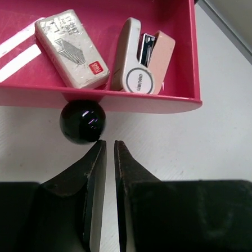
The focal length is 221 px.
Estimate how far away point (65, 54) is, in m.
0.148
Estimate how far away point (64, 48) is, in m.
0.148
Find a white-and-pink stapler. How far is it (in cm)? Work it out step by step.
Pixel: (142, 58)
Edge pixels: (116, 52), (167, 67)
Size in pixels = √((167 - 116)² + (67 - 52)²) = 53 px
Actual size ≈ 4.0 cm
Depth = focal length × actual size / size in pixels = 221 × 4.0 / 53 = 16.7 cm
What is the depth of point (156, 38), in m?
0.170
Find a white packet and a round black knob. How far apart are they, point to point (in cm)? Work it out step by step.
White packet: at (72, 48), depth ≈ 15.0 cm
Round black knob: at (82, 121), depth ≈ 13.3 cm
Gap in the image plane ≈ 5.1 cm
Depth gap = 15.0 - 13.3 = 1.7 cm
Straight-line distance = √(gap in the image plane² + depth gap²) = √(5.1² + 1.7²) = 5.4 cm
